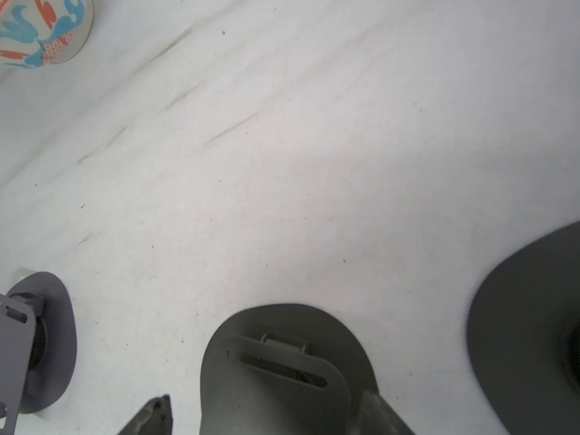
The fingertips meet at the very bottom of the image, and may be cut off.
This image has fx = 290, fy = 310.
- How far is the dark disc at 521,313 laterally from where the fingertips are, in millimetres? Roughly is fine. Write numbers in words.
- ninety-one millimetres to the right
- What's the depth to the dark disc at 521,313, in millimetres? Roughly is fine. Write numbers in words.
- one hundred two millimetres
